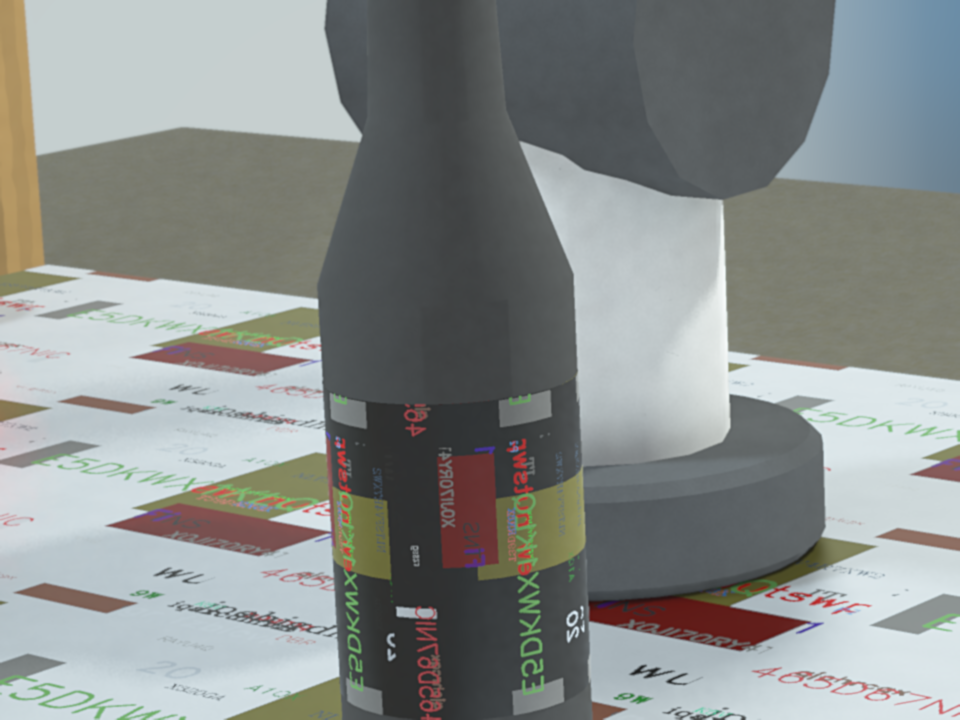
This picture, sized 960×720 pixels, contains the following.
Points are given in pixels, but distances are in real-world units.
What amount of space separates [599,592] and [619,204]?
116 millimetres

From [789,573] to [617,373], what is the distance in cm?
8.1

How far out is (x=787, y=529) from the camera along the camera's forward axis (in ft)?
3.44

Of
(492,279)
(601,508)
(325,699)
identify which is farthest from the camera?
(601,508)

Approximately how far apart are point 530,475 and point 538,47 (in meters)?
0.24

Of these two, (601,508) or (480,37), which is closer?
(480,37)

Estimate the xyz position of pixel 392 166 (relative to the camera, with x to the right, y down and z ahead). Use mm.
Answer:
(-20, -44, 783)

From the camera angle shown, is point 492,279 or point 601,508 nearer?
point 492,279

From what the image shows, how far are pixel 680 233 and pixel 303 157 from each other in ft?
20.12

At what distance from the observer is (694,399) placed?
105.6 cm

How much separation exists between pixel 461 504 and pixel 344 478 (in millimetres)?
31

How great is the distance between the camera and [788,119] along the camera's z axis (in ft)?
3.45

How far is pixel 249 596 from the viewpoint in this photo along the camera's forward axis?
105.3 cm

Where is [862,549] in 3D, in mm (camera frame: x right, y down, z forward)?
(119, 59, 1072)

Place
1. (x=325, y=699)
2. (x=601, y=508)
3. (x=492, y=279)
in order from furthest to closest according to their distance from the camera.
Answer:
1. (x=601, y=508)
2. (x=325, y=699)
3. (x=492, y=279)

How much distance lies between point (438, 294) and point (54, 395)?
1.932ft

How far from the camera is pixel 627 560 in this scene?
1024 millimetres

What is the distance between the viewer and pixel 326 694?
95.3cm

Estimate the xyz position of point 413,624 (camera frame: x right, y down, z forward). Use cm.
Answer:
(-1.5, 6.1, 79.4)

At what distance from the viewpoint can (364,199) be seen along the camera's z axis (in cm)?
78.7

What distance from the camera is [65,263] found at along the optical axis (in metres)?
6.08

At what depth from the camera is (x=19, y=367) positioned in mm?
1398

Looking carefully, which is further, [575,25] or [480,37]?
[575,25]
